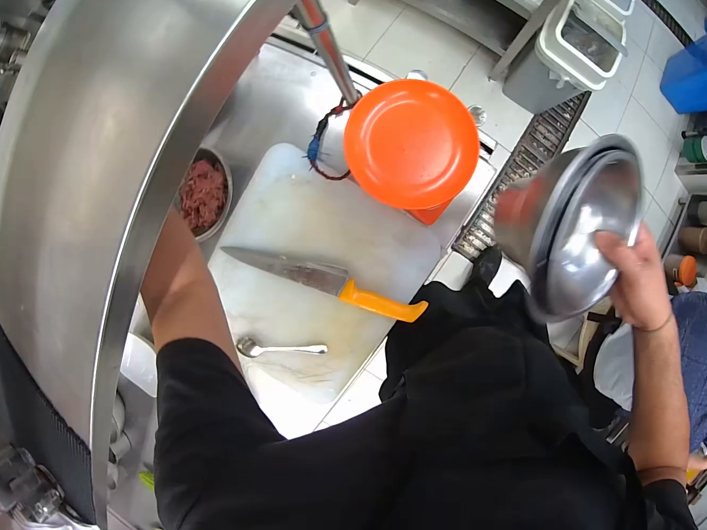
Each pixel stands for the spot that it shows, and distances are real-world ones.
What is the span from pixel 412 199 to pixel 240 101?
40.8cm

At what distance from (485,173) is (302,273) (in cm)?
36.1

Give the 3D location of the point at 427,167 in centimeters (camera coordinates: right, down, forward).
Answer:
(8.4, -11.1, 35.5)

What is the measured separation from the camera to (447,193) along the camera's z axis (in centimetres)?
38.1

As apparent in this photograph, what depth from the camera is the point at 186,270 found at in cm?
35.8

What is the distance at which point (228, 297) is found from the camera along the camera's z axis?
1.918 ft

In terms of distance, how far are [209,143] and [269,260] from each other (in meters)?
0.262

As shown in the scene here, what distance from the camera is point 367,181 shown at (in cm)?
37.8

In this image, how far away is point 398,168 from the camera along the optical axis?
0.359 m

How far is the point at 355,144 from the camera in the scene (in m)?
0.371

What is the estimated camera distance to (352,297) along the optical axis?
20.76 inches

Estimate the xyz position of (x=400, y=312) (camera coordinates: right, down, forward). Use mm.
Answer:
(76, 77, 529)

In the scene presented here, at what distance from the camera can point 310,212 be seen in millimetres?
532

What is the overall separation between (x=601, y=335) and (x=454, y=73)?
4.000 ft

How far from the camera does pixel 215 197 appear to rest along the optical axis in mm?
532

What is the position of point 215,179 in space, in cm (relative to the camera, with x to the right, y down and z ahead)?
(-24.1, -14.8, 52.3)

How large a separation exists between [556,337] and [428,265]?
117.6cm
